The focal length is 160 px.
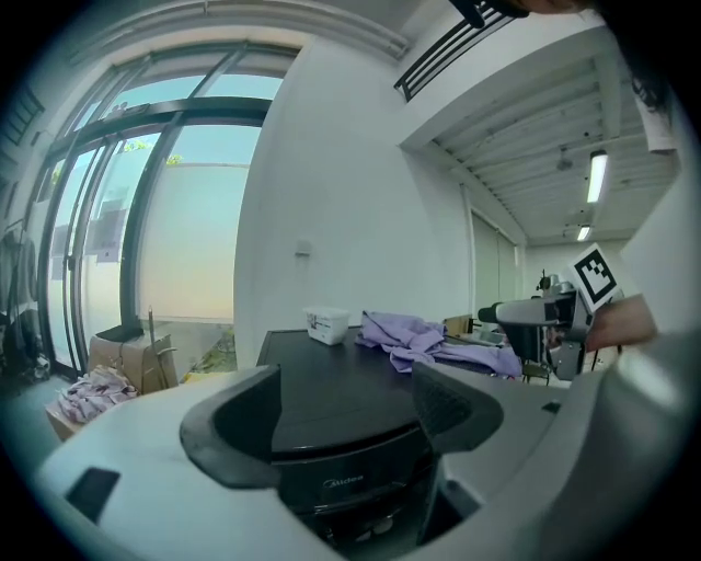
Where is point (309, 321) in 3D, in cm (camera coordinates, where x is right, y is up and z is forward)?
(-12.6, -12.2, 51.5)

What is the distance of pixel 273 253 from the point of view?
2.928ft

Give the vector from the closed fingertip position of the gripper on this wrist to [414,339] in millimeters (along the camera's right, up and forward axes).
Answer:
(153, -82, 268)

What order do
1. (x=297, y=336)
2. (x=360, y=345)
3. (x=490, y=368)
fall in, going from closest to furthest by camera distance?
(x=490, y=368), (x=360, y=345), (x=297, y=336)

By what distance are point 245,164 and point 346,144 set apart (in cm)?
86.0

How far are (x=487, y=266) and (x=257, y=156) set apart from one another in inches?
136.20

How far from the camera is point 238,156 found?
105.9 centimetres

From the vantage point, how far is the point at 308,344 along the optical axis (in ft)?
1.508

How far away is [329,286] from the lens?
103.4 cm

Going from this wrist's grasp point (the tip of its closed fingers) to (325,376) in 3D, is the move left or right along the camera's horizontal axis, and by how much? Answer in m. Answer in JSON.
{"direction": "left", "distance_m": 0.052}

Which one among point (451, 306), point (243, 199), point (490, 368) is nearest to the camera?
point (490, 368)

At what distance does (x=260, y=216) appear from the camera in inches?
33.59

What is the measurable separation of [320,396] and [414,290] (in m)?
1.277

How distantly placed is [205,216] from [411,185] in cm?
177.1

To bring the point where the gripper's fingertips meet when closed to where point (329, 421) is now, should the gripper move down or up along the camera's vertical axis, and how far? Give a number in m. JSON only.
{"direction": "down", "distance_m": 0.125}

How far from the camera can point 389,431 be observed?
0.520 feet

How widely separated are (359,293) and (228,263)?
98.8cm

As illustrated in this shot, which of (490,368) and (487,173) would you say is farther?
(487,173)

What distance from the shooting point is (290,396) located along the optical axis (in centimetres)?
22.5

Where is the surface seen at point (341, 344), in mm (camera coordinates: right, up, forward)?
(-22, -180, 470)

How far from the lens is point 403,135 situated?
1.237 meters

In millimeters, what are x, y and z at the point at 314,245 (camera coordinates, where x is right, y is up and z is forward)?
(-208, 233, 993)

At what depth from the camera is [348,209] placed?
3.577ft

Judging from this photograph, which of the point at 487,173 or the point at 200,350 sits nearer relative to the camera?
the point at 200,350

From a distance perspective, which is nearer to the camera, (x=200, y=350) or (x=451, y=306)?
(x=200, y=350)

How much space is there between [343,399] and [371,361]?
0.150m

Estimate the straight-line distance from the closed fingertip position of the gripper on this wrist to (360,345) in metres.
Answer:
0.374
